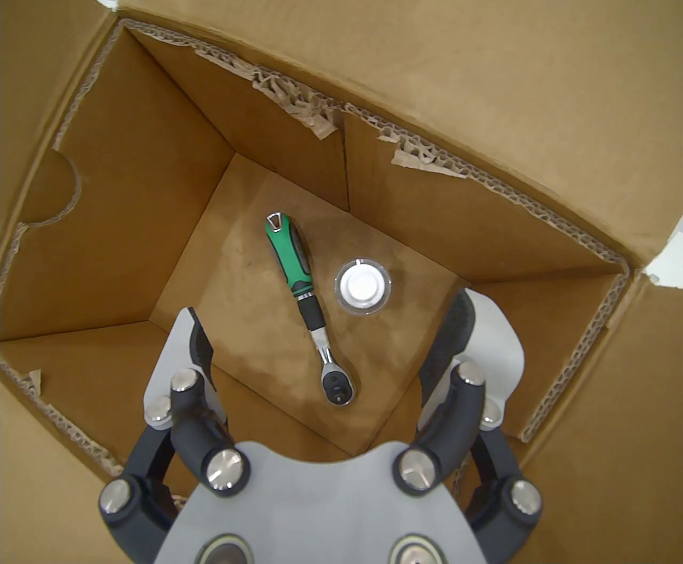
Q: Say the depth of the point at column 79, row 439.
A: 0.14 m
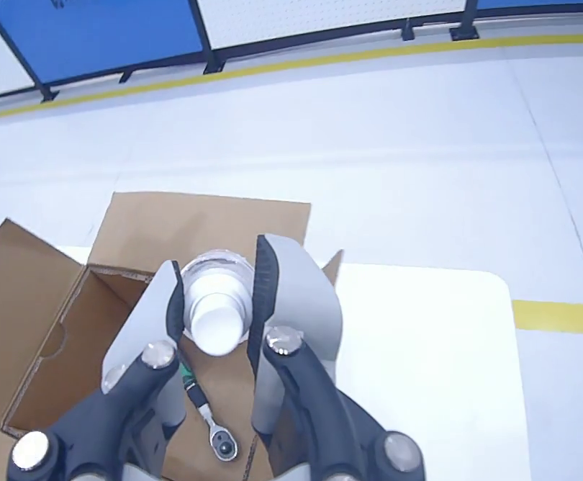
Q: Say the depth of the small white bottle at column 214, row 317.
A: 0.14 m
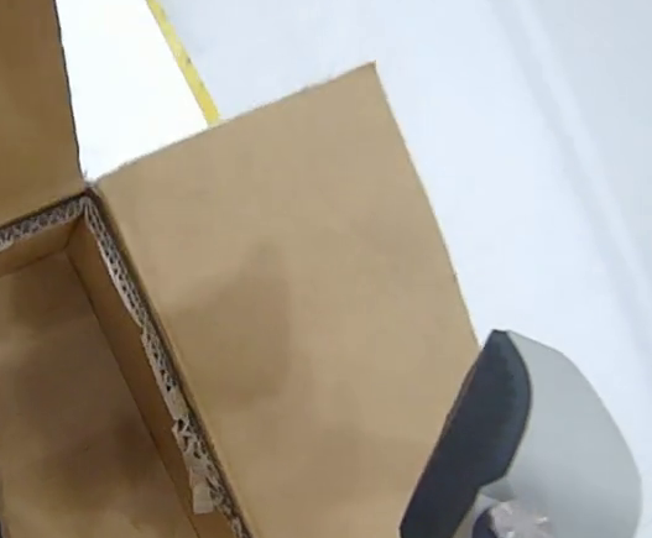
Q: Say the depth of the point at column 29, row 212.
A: 0.21 m
